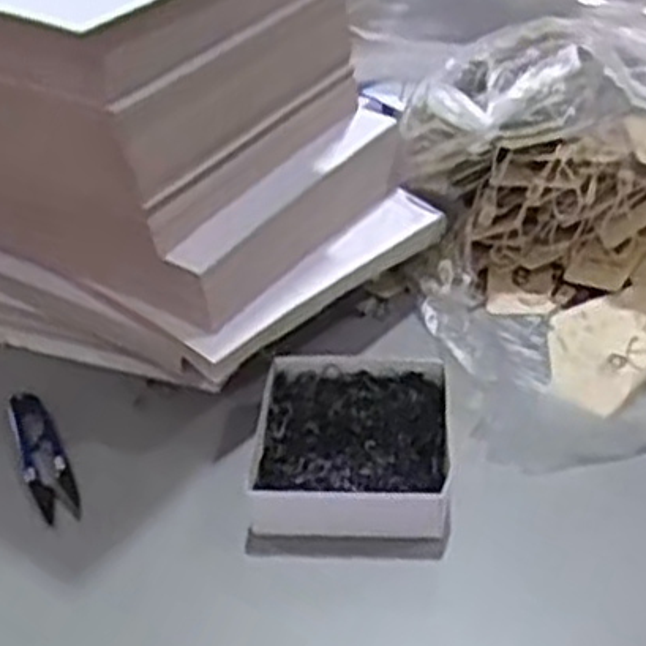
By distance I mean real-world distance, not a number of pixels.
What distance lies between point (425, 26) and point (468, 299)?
0.489 m

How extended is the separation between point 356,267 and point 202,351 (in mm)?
109

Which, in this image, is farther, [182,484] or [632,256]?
[632,256]

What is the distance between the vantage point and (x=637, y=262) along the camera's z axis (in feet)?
2.253

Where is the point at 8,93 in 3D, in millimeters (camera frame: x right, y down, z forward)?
(-159, -116, 574)

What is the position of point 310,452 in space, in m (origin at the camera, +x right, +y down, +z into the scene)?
(-0.006, 0.068, 0.600)

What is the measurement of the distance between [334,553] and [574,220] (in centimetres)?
26.9

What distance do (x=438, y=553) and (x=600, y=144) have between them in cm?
27.2

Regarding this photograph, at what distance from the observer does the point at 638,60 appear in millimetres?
687

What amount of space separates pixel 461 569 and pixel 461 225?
0.834 feet

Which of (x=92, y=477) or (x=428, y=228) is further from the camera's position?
(x=428, y=228)

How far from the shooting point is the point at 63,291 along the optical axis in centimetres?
66.4

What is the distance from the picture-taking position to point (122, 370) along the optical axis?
67.1 cm

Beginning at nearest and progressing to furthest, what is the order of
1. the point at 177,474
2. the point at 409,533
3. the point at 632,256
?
the point at 409,533
the point at 177,474
the point at 632,256

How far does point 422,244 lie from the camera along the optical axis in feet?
2.310

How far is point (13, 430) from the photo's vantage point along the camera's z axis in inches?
25.17

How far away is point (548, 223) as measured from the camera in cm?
70.1

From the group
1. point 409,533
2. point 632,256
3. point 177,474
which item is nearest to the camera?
point 409,533

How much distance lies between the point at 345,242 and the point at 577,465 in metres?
0.190

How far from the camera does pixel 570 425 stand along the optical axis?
2.014 feet

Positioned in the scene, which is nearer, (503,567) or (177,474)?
(503,567)

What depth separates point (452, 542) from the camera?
552 millimetres

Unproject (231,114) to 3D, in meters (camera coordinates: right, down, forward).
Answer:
(-0.061, -0.138, 0.754)
